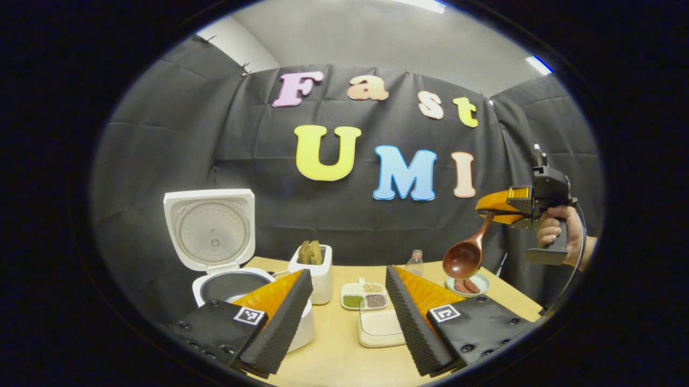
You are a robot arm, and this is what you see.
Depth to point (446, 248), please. Close to 36.8 inches.
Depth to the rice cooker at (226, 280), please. Close to 14.2 inches.
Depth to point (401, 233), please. Close to 36.7 inches.
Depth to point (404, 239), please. Close to 36.8 inches.
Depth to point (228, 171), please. Close to 34.0 inches.
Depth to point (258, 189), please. Close to 35.1 inches.
